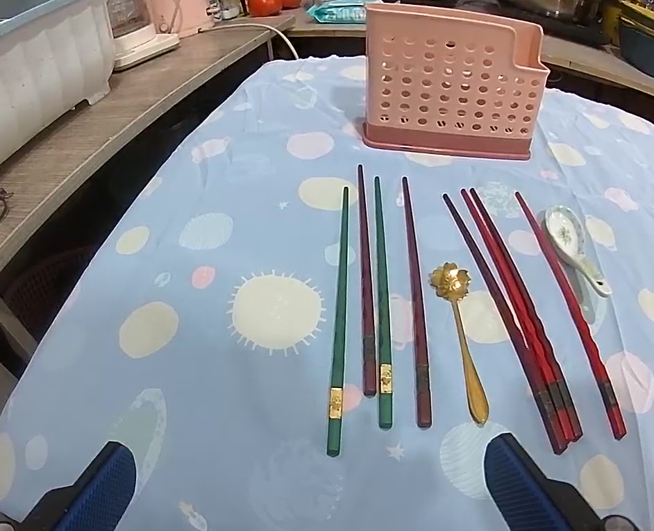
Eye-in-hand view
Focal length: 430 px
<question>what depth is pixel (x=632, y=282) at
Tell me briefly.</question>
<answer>29 centimeters or so.</answer>
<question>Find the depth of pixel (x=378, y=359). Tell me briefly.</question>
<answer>26 centimeters.</answer>
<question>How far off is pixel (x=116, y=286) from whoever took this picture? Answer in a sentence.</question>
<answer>That's 31 centimeters.</answer>
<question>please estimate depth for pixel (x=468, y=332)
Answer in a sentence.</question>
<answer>It's roughly 27 centimeters from the lens.</answer>
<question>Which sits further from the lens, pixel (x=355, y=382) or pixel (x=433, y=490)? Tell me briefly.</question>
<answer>Probably pixel (x=355, y=382).</answer>
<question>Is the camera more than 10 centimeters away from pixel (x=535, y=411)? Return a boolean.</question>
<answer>True</answer>
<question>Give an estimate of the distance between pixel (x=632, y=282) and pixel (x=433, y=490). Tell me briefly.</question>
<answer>Roughly 25 centimeters.</answer>
